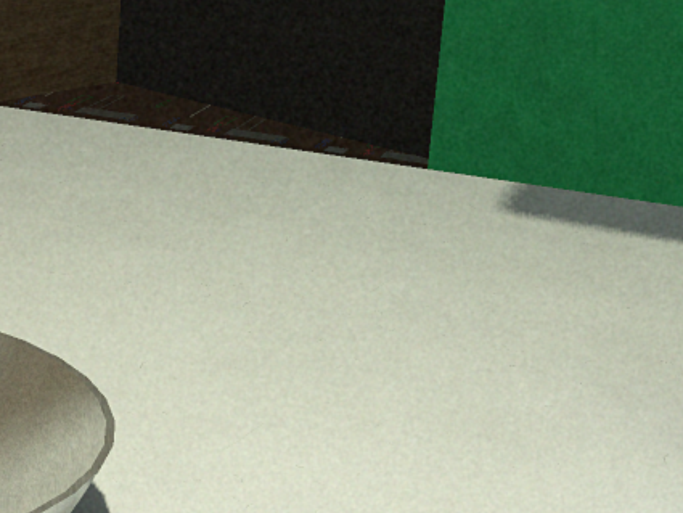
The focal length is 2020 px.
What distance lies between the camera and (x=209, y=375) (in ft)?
2.773

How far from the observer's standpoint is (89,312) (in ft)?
2.984

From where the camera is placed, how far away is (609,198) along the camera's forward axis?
1.199 meters

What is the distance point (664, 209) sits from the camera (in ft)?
3.887
